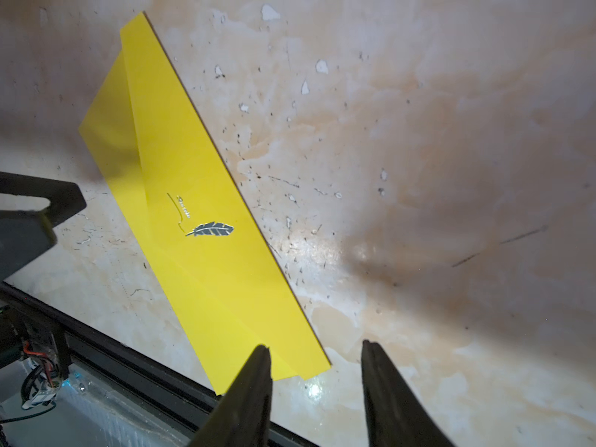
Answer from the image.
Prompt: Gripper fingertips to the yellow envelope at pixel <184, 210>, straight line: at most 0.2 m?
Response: Yes.

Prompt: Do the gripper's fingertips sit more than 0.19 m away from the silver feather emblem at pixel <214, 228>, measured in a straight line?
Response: No.

